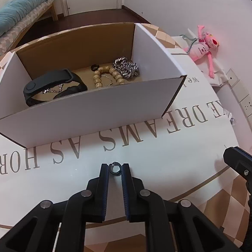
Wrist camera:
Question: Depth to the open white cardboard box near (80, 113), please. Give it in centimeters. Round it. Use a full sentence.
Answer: The open white cardboard box near (80, 113) is at a depth of 11 centimeters.

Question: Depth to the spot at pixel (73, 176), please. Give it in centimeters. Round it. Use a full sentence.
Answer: The spot at pixel (73, 176) is at a depth of 13 centimeters.

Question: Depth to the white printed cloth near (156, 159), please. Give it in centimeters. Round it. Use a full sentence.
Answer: The white printed cloth near (156, 159) is at a depth of 14 centimeters.

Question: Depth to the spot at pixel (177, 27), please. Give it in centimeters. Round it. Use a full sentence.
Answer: The spot at pixel (177, 27) is at a depth of 80 centimeters.

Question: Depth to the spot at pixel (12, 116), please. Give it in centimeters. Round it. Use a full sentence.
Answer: The spot at pixel (12, 116) is at a depth of 8 centimeters.

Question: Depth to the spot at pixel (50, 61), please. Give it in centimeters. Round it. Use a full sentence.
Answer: The spot at pixel (50, 61) is at a depth of 16 centimeters.

